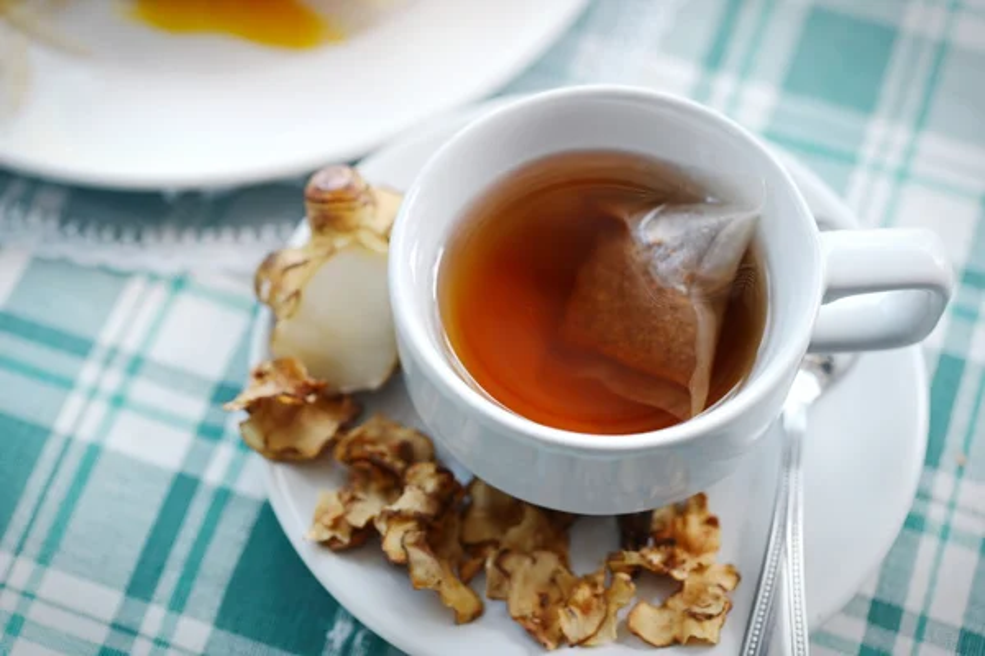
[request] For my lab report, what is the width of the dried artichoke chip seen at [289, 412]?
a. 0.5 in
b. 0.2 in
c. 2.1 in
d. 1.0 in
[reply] d
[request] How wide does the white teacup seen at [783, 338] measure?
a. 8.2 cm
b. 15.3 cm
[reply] a
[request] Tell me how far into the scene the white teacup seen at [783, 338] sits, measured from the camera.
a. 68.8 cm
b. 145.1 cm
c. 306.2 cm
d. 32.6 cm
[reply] d
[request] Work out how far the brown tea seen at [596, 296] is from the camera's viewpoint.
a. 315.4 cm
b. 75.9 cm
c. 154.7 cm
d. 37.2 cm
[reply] d
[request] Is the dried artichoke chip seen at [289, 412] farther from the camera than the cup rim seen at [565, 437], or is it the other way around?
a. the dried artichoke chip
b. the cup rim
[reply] a
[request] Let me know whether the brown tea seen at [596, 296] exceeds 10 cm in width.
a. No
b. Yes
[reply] a
